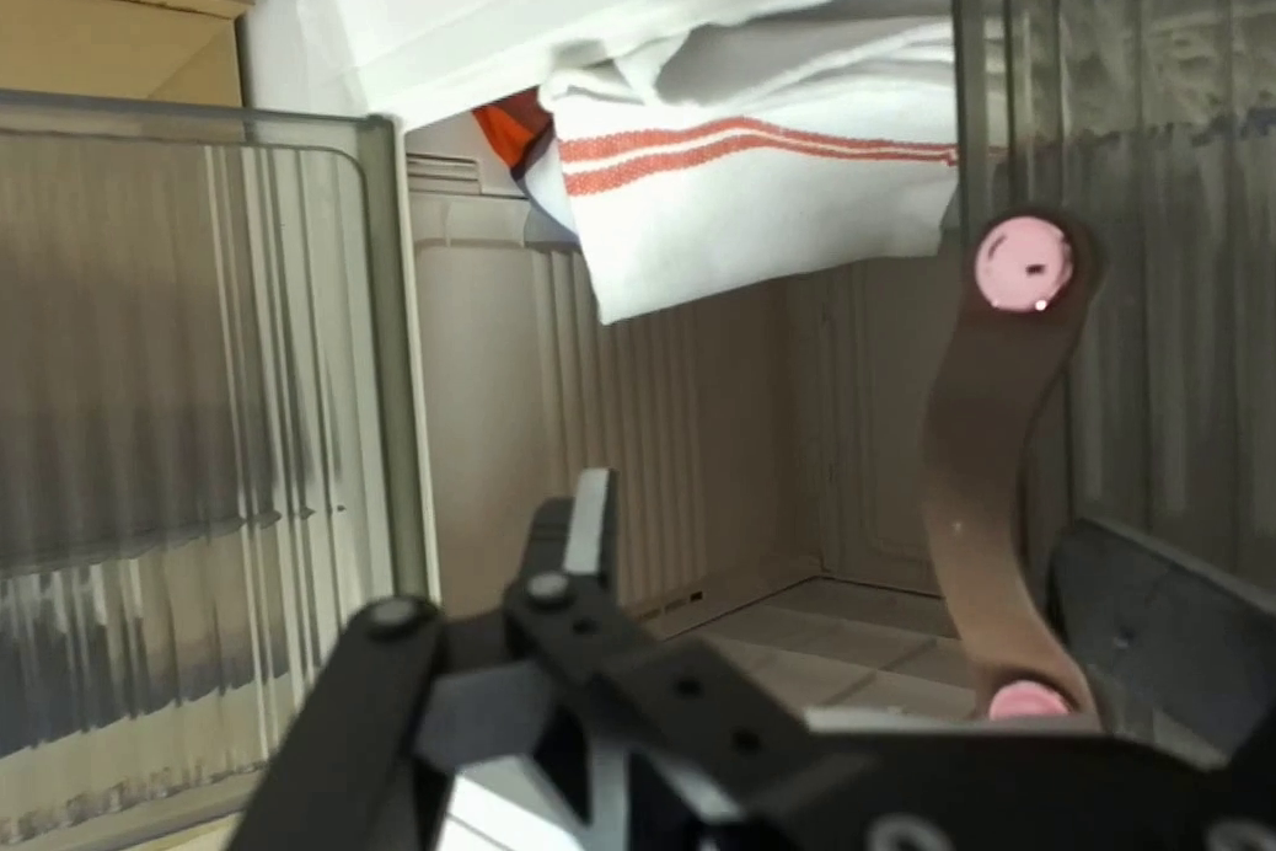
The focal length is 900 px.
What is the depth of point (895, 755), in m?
0.089
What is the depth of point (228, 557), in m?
0.267
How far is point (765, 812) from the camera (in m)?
0.076
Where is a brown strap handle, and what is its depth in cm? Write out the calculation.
Pixel: (1035, 265)
Opposite edges: (1006, 684), (1013, 216)
Span in pixels = √((1013 - 1006)² + (684 - 216)²) = 468 px
Physical span ≈ 7.7 cm
Depth = focal length · physical span / span in pixels = 900 · 7.7 / 468 = 14.8 cm
